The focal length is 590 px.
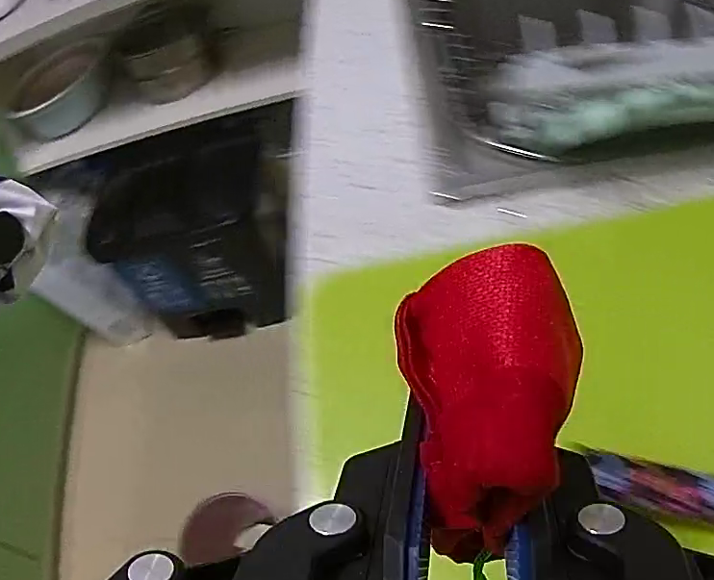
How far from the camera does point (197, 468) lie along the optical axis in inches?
48.07

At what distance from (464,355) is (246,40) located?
1452mm

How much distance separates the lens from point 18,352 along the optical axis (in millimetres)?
1218

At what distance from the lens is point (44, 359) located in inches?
51.70

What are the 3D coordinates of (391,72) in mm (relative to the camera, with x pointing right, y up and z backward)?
(24, 178, -464)

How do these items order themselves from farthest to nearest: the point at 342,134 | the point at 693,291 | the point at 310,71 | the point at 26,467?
the point at 26,467 → the point at 310,71 → the point at 342,134 → the point at 693,291

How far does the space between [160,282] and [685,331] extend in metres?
1.13

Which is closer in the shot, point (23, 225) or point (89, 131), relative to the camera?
point (23, 225)

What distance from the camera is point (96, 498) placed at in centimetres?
123.4

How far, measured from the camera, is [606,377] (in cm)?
27.5

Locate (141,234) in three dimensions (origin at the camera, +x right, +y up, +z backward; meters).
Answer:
(-0.433, 0.105, -1.127)

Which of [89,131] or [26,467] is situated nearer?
[26,467]

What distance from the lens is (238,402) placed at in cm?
129.4

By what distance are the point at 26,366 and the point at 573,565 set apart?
1.43 meters

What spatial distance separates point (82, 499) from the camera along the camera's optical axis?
1.24m

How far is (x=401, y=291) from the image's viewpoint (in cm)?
33.5

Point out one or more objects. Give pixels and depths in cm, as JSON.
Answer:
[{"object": "dark patterned wrapper", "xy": [664, 490], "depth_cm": 21.7}, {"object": "red crumpled bag", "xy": [491, 360], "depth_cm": 7.5}]

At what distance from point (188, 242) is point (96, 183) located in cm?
54.3
